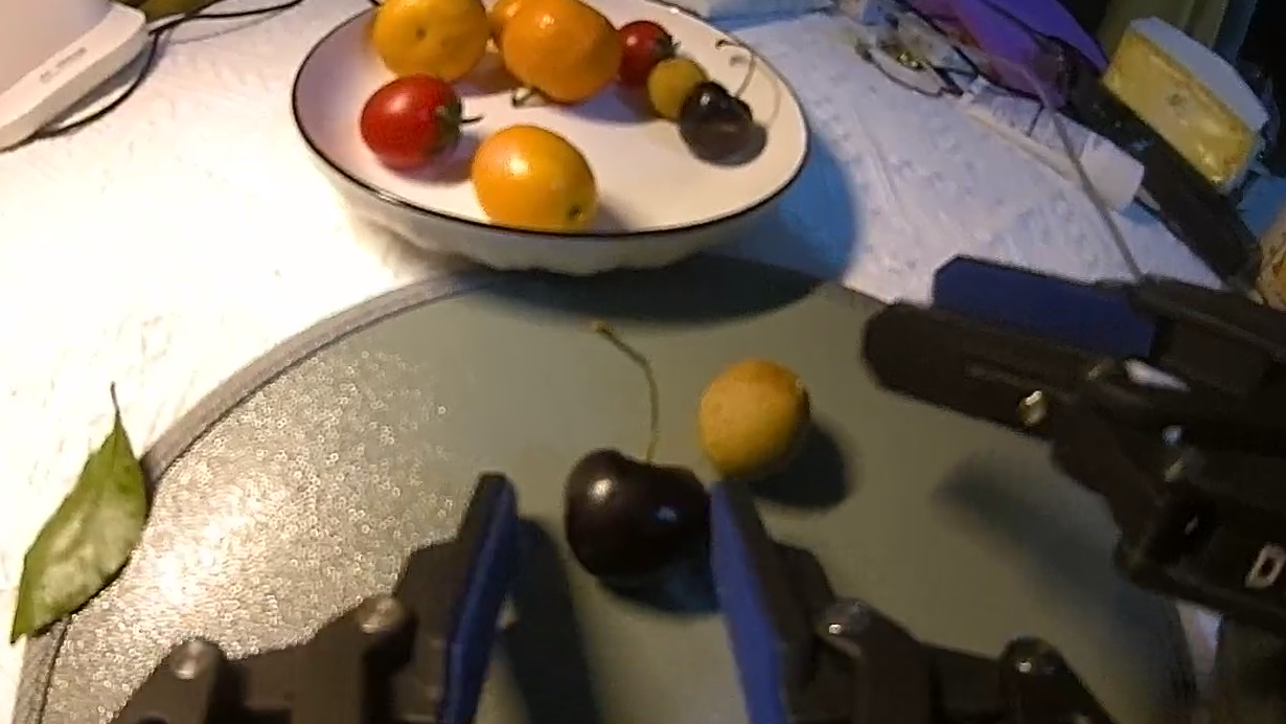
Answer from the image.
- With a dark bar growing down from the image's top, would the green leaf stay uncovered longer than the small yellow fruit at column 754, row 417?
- yes
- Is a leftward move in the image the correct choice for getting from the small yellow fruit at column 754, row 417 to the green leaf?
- yes
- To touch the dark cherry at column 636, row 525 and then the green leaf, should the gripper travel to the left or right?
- left
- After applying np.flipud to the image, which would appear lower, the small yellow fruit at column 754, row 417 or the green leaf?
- the small yellow fruit
